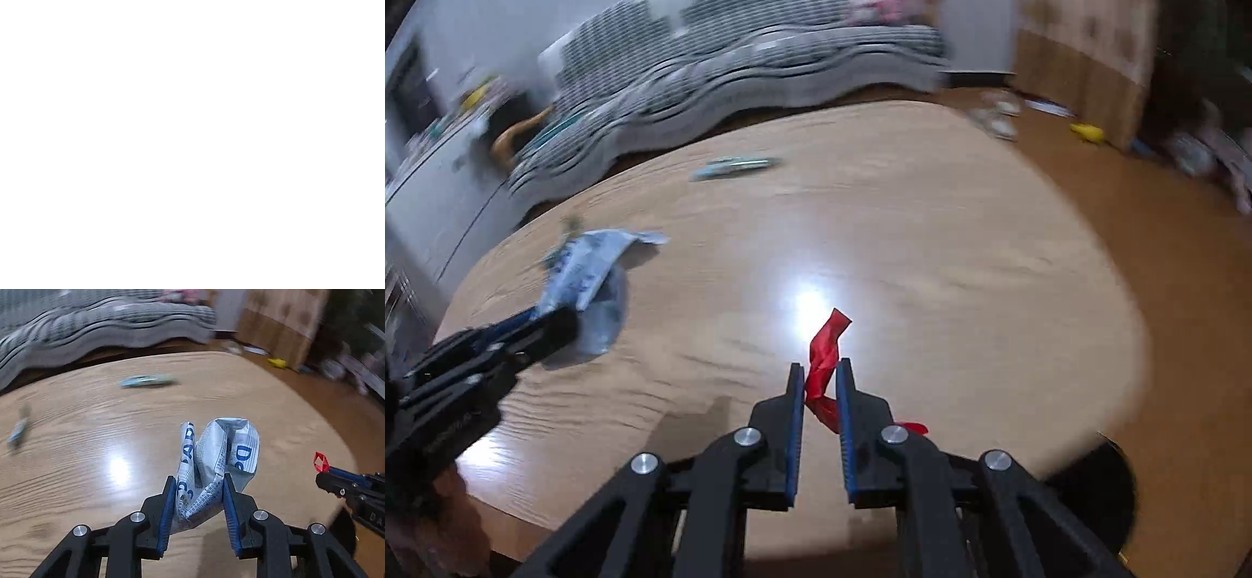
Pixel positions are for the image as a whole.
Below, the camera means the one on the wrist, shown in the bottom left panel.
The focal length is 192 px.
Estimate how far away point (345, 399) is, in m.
1.594
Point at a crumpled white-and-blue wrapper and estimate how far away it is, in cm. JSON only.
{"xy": [218, 455], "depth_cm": 12.2}
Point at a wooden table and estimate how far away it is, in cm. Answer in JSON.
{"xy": [86, 480], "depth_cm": 20.9}
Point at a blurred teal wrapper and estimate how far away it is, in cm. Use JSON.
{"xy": [148, 381], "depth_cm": 37.4}
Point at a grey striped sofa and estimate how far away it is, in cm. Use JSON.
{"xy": [86, 315], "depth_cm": 69.4}
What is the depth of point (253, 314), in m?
1.786
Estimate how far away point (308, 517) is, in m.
0.212
